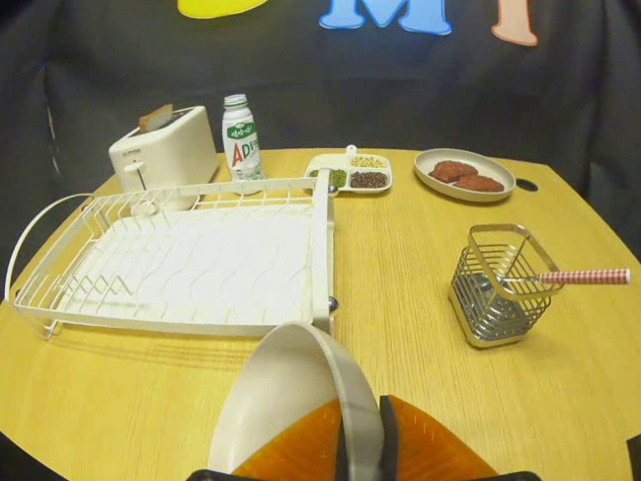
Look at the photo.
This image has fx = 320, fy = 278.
Which is closest to the camera between the white plate at (284, 390) and the table at (403, 301)?

The white plate.

checking depth order, the toaster at (163, 153) or the spoon at (581, 278) nearer the camera?

The spoon.

The white rack at (176, 267) — depth (millimeters)?

394 millimetres.

